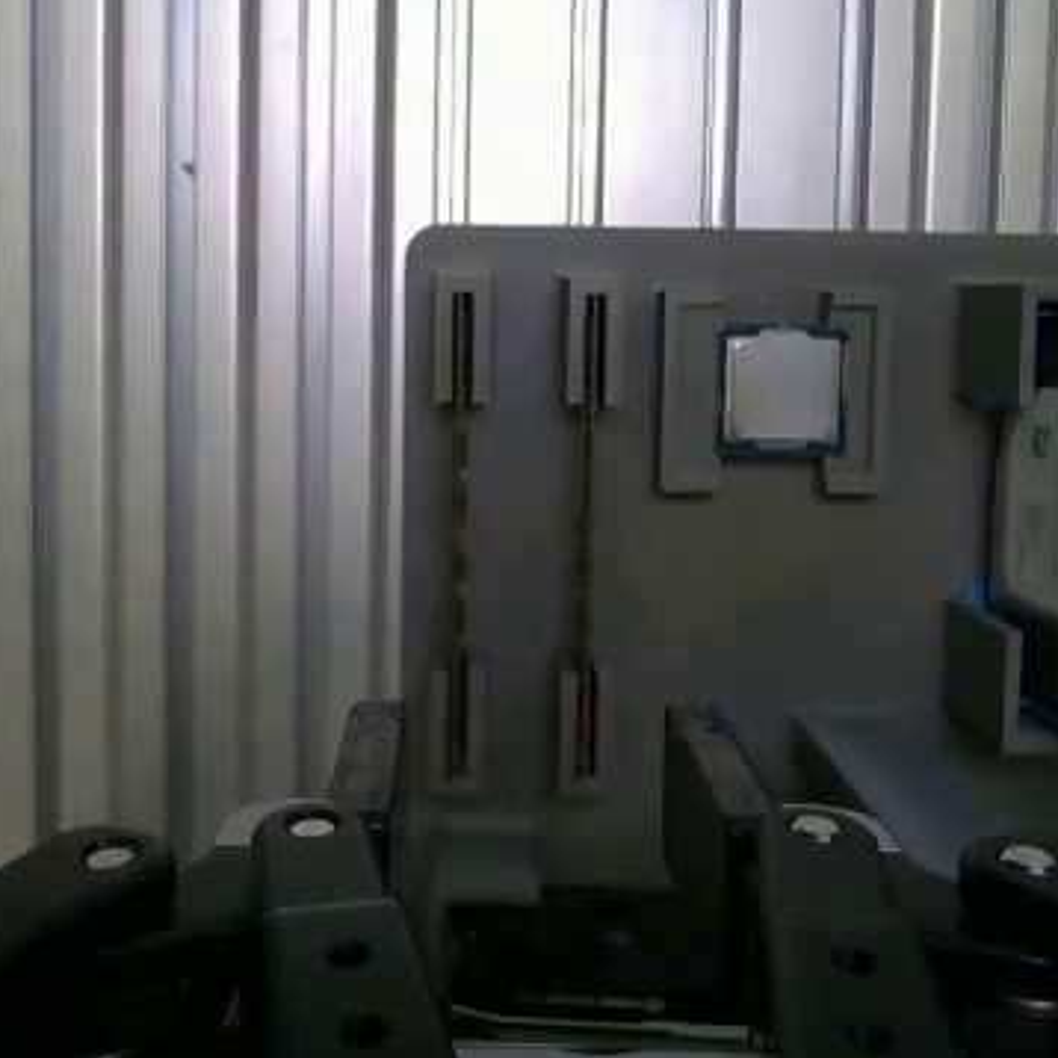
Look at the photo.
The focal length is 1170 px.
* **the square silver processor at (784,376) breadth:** 3 cm
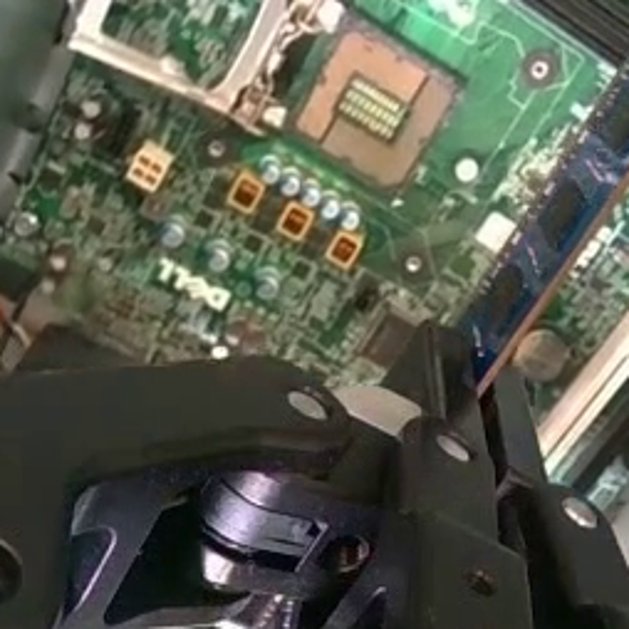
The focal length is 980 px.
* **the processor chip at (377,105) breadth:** 4 cm
